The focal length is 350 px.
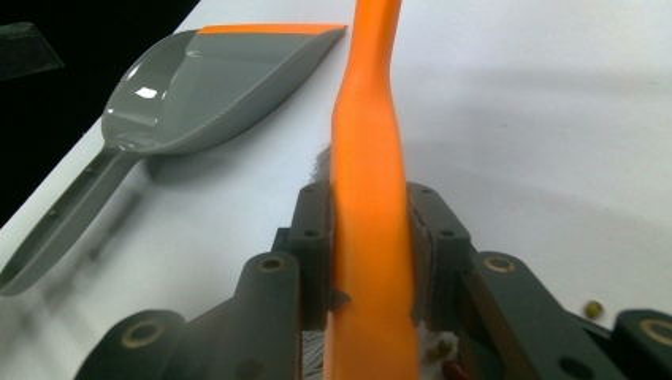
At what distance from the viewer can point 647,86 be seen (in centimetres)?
13.2

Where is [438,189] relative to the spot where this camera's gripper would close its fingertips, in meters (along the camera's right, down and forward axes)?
(0.036, -0.007, 0.038)

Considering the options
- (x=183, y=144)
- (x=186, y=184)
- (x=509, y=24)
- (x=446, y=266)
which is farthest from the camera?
(x=186, y=184)

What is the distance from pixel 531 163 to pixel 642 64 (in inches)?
2.34

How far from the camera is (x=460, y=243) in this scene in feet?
0.237

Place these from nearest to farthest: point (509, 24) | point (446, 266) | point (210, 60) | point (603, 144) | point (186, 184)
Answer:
point (446, 266), point (603, 144), point (509, 24), point (186, 184), point (210, 60)

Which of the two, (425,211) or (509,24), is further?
(509,24)

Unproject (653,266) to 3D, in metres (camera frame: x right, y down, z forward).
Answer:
(0.099, 0.024, 0.106)

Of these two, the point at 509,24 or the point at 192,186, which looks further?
the point at 192,186

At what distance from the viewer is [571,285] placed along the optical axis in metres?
0.113

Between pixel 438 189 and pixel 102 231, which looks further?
pixel 102 231

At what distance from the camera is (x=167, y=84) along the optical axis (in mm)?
305

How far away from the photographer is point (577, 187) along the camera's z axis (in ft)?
0.414

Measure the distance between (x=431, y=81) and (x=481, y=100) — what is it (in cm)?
3.0

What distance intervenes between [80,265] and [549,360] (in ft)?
0.941

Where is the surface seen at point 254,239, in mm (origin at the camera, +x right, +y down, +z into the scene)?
(-43, 27, 182)

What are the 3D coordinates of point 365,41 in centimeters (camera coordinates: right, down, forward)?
(0.8, -4.1, 9.6)

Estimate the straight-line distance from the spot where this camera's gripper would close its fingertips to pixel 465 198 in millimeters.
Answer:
55

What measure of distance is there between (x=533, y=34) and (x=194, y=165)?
216 millimetres

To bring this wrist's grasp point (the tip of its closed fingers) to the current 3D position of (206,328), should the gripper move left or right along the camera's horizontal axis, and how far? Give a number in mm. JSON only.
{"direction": "left", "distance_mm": 32}

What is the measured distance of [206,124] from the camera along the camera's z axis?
8.07 inches

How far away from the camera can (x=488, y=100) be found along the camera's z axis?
6.31 inches

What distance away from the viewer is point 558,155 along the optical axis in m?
0.134

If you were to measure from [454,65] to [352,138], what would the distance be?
0.384ft

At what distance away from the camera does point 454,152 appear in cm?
15.5

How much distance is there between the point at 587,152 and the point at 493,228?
46mm

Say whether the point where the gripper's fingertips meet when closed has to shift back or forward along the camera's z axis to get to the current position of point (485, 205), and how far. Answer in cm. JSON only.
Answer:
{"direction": "forward", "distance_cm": 2.5}
